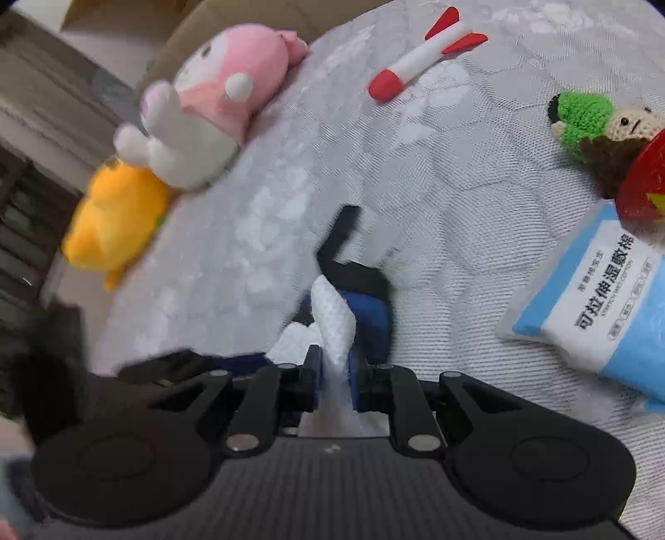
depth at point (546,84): 193 millimetres
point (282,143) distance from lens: 436 millimetres
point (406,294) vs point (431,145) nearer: point (406,294)
